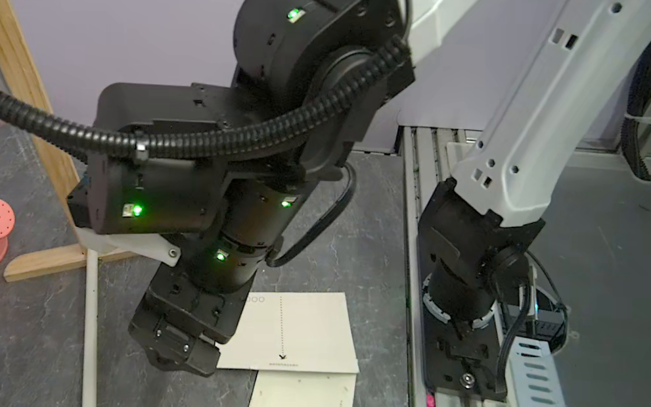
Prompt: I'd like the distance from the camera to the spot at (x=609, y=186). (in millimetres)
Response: approximately 685 millimeters

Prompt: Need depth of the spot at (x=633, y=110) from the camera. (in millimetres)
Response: approximately 695 millimeters

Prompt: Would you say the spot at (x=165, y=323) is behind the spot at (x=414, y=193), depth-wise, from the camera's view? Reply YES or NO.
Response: NO

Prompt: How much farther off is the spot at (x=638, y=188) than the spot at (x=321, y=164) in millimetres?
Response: approximately 483 millimeters

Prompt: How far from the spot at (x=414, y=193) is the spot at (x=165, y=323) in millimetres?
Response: approximately 440 millimeters

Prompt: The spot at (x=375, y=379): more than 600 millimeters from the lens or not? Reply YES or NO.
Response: NO

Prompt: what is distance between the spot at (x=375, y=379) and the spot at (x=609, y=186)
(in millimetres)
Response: approximately 429 millimeters

